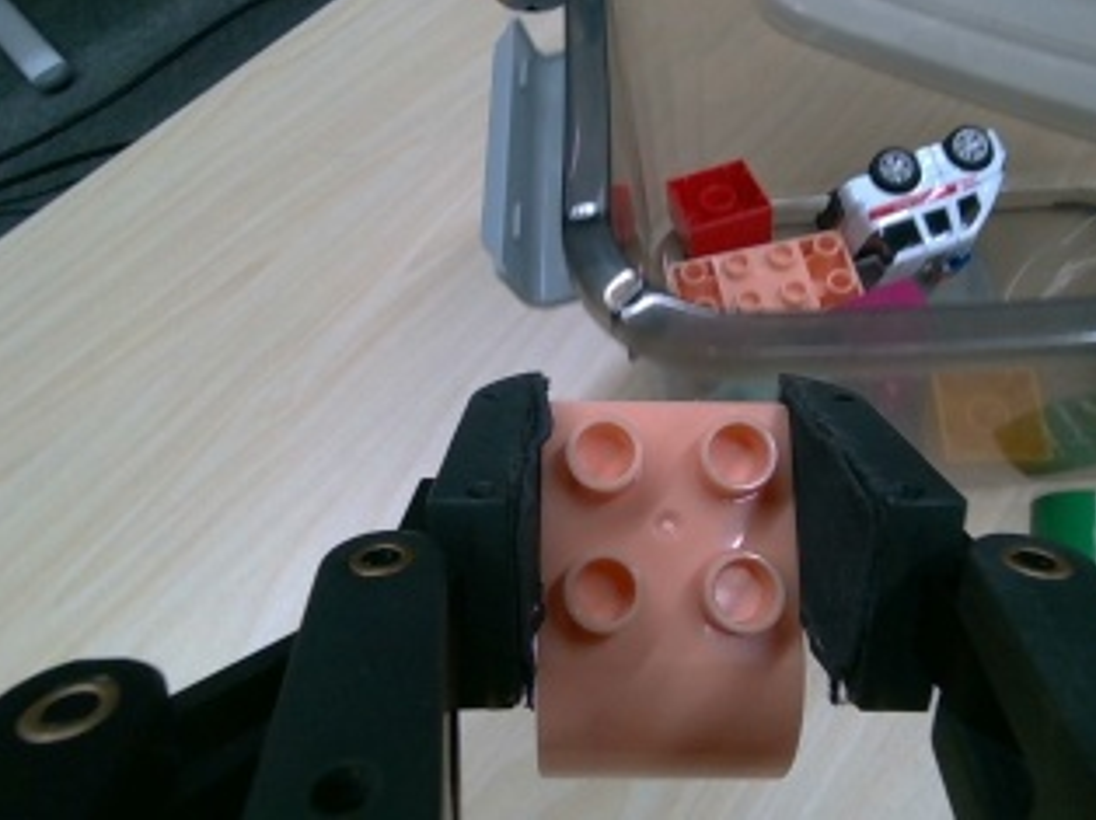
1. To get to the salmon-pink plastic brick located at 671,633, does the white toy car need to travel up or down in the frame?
Down.
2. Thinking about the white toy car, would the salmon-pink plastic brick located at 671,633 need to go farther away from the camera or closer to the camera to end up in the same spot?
Farther.
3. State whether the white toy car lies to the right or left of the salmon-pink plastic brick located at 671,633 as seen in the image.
Right.
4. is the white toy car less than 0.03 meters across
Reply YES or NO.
NO.
